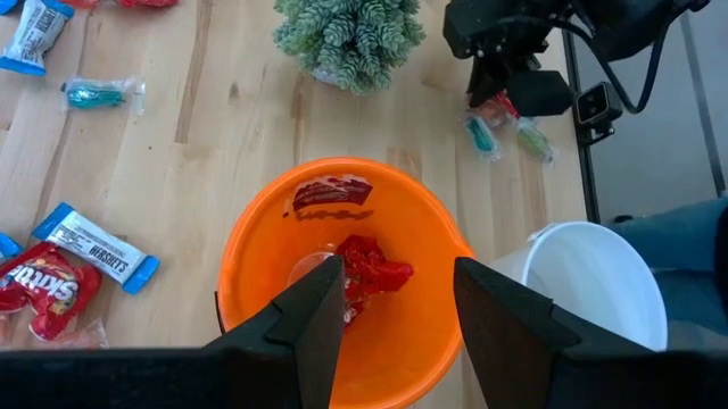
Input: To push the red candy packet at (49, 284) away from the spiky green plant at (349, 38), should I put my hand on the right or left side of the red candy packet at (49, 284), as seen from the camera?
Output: Right
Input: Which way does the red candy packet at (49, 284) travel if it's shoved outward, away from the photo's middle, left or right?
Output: Left
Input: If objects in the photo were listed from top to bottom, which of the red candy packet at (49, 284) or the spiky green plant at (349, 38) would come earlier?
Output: The spiky green plant
